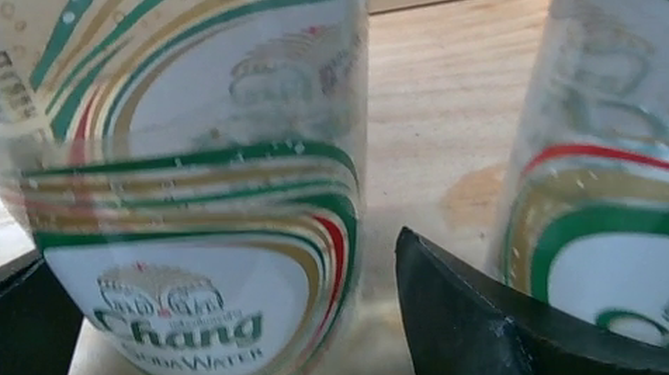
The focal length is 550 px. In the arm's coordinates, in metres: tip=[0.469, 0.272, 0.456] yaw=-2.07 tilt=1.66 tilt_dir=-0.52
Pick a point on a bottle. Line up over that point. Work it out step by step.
Bottle: at (598, 229)
Where the gripper would land: (252, 281)
Error right in the picture ≈ 0.062 m
Error up in the picture ≈ -0.043 m (measured parallel to the ground, though from here the point appears above the landing spot)
Picture right, in the arm's axes = (cos(yaw), sin(yaw)) = (cos(-2.07), sin(-2.07)) = (-0.479, -0.878)
Picture up, in the arm's axes = (-sin(yaw), cos(yaw)) = (0.878, -0.479)
Move = error right × picture right + error up × picture up = 0.062 × (-0.479, -0.878) + (-0.043) × (0.878, -0.479) = (-0.067, -0.034) m
Goal = tip + move = (0.469, 0.272) + (-0.067, -0.034) = (0.402, 0.238) m
Distance to move = √((-0.067)² + (-0.034)²) = 0.075 m
Lined up before moving (within 0.02 m)? 0.075 ≥ 0.02, so no
